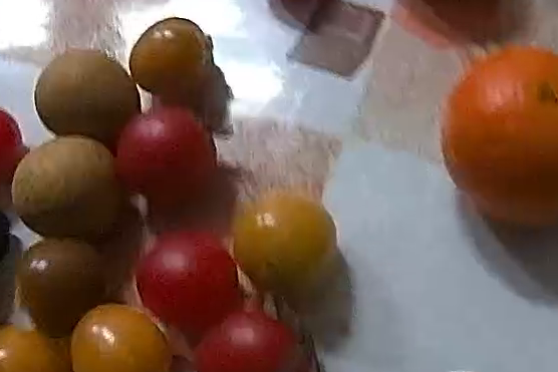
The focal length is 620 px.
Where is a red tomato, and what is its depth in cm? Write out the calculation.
Location: (189, 288)
Edges: (147, 309), (229, 252)
Span in the image = √((229 − 147)² + (309 − 252)²) = 100 px
True span ≈ 2.1 cm
Depth = focal length × true span ÷ span in the image = 620 × 2.1 ÷ 100 = 13.0 cm
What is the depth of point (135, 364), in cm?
11.8
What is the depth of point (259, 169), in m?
0.148
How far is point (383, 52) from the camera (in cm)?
15.6
